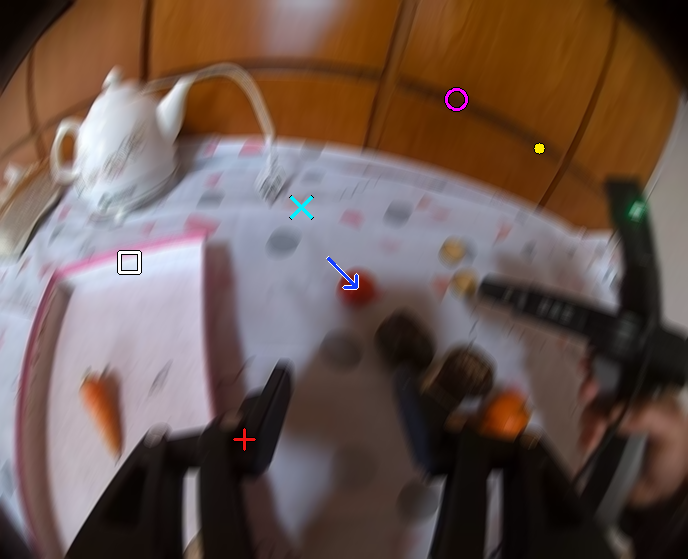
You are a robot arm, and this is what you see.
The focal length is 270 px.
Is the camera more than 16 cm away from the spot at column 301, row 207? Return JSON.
{"result": true}

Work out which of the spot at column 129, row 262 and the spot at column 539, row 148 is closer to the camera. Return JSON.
{"result": "spot at column 129, row 262"}

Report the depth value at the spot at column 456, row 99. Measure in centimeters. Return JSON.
{"result_cm": 28.8}

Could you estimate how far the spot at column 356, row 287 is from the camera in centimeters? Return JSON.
{"result_cm": 20.3}

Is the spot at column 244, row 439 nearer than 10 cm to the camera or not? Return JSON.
{"result": true}

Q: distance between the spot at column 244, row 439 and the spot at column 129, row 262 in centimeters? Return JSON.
{"result_cm": 21.4}

